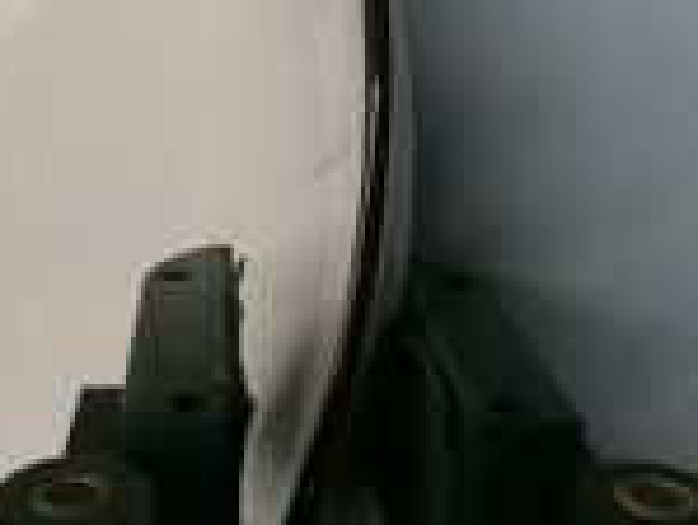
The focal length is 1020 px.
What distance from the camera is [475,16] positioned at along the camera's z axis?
127 mm

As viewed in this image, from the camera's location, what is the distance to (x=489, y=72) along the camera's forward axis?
0.124 meters

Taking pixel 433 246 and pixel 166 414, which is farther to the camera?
pixel 433 246

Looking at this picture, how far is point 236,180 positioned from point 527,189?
0.036m

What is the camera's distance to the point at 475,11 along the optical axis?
0.127 m

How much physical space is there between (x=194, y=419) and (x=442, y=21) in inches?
2.56

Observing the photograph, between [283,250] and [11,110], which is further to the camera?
[11,110]

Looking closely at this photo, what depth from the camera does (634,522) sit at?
0.066 meters

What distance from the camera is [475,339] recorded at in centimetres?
8.5

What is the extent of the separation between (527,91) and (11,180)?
0.094 m

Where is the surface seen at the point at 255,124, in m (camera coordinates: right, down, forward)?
(-0.012, -0.017, 0.130)

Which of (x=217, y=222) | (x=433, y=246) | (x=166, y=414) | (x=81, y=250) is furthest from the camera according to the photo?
(x=81, y=250)

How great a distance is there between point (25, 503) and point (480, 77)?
0.265ft

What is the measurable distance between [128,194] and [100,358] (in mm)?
26

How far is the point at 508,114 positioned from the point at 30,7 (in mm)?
97

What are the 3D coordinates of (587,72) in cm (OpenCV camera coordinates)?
(2.5, -2.1, 11.6)

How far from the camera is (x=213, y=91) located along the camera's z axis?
140 millimetres

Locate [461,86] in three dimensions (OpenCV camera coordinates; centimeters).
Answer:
(1.3, -2.1, 12.4)

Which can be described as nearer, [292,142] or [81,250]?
[292,142]

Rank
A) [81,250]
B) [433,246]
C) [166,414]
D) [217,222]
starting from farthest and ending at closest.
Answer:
[81,250] > [217,222] > [433,246] > [166,414]

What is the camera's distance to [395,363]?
0.089 m

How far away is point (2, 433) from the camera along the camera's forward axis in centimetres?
15.7

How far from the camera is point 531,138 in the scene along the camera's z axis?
118 mm
